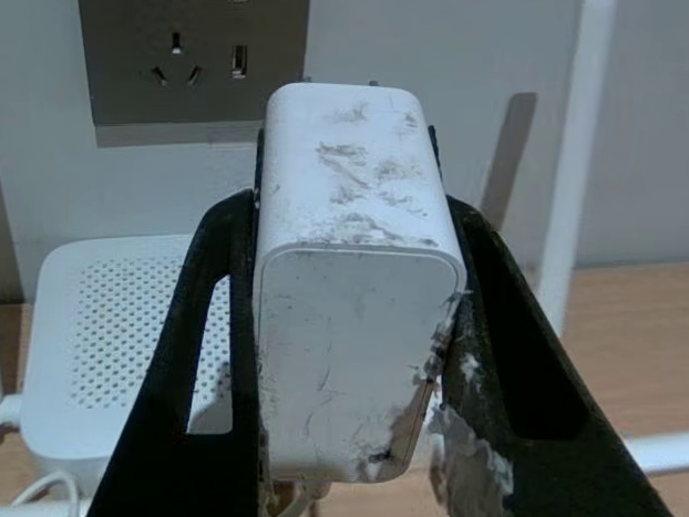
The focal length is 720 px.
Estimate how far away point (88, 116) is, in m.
0.30
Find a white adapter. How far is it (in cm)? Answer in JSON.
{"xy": [359, 269], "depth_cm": 9.4}
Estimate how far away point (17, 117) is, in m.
0.29
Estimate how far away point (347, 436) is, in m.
0.11
